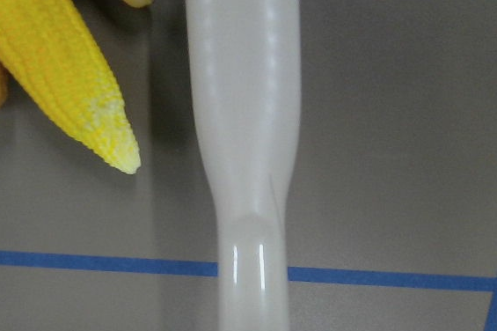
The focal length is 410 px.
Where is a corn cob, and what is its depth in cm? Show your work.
Location: (40, 38)
Edge pixels: (31, 96), (95, 42)
Apparent span = sqrt((95 - 31)^2 + (96 - 42)^2) = 84 px
Real span: about 4.2 cm
Distance = focal length * real span / apparent span = 410 * 4.2 / 84 = 20.5 cm
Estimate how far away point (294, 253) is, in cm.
26.3
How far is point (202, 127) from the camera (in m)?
0.125
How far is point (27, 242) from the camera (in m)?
0.263
